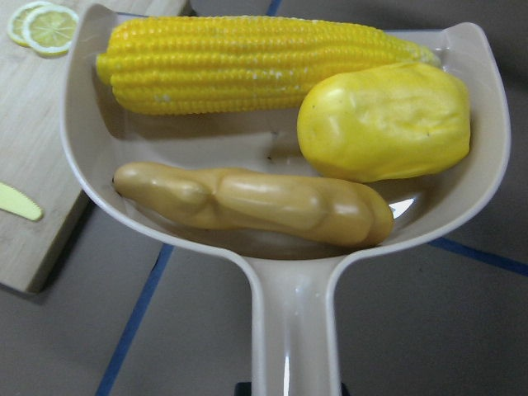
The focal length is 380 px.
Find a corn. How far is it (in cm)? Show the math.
Location: (166, 65)
Edge pixels: (268, 16), (268, 109)
Apparent size = 109 - 16 = 93 px
Real size ~ 4.5 cm
Depth = focal length * real size / apparent size = 380 * 4.5 / 93 = 18.4 cm
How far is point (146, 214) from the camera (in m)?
0.180
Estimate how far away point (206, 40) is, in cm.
18.5
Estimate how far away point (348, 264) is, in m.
0.139
